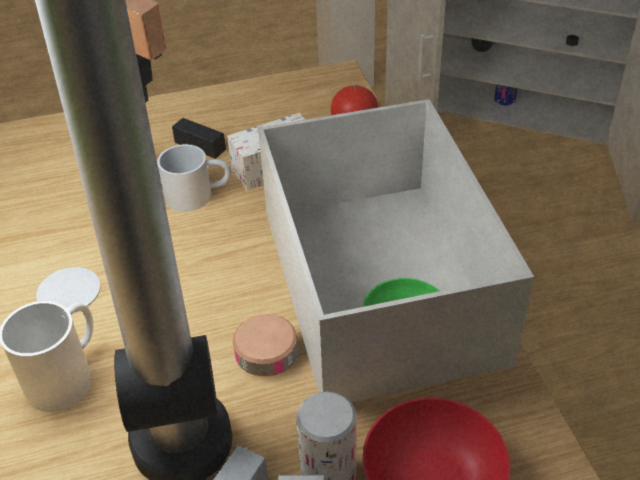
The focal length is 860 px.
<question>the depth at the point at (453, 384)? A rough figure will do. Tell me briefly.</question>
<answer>That's 111 centimeters.</answer>
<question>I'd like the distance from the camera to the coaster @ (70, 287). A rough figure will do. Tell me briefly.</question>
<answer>It's roughly 125 centimeters from the lens.</answer>
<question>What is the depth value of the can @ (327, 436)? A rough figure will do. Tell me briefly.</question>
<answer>Close to 91 centimeters.</answer>
